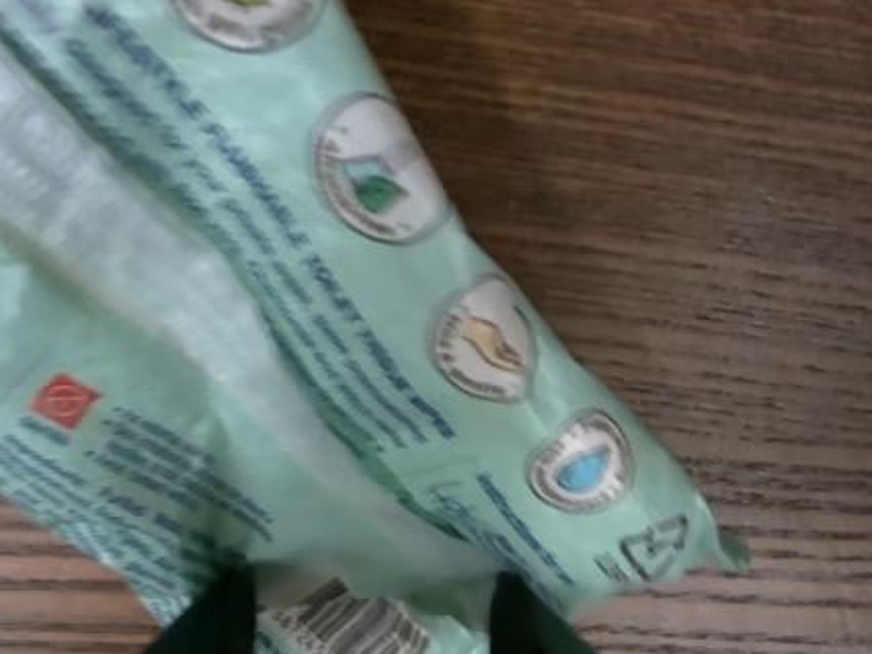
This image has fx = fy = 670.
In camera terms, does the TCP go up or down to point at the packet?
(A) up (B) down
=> (A) up
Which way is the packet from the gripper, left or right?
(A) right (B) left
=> (B) left
